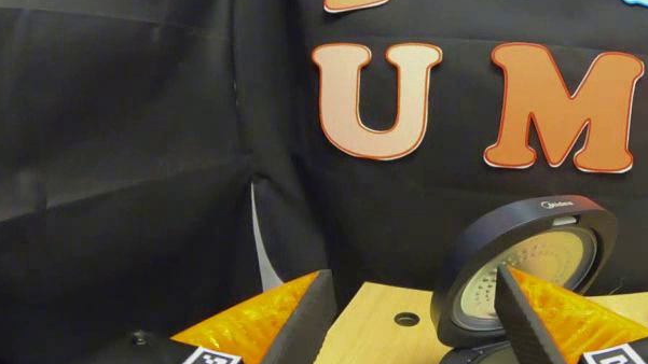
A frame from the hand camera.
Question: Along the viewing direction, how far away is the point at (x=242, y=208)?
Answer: Its depth is about 1017 mm.

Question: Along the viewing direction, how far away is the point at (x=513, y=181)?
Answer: Its depth is about 684 mm.

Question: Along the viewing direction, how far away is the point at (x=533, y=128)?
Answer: Its depth is about 630 mm.

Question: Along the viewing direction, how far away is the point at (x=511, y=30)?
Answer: Its depth is about 587 mm.

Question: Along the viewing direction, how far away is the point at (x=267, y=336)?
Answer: Its depth is about 106 mm.

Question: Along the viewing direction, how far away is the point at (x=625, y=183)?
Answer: Its depth is about 565 mm.

